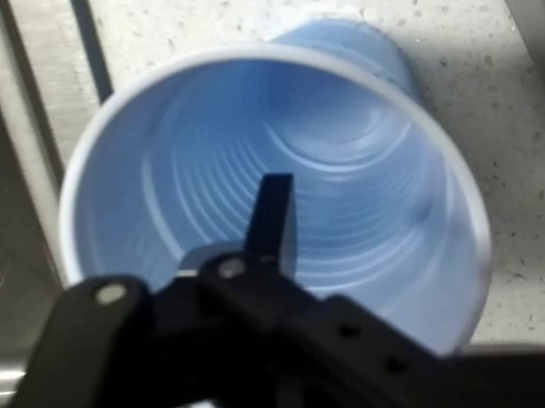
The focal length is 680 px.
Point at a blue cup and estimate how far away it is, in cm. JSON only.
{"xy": [296, 103], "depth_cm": 25.6}
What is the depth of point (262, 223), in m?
0.134
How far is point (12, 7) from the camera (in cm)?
25.4
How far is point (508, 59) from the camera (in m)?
0.245
